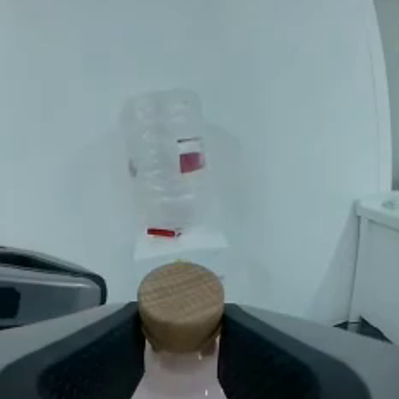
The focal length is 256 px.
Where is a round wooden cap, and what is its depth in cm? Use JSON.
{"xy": [180, 303], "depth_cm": 9.4}
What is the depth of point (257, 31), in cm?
99.2
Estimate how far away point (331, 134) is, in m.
1.081
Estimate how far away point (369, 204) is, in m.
1.087
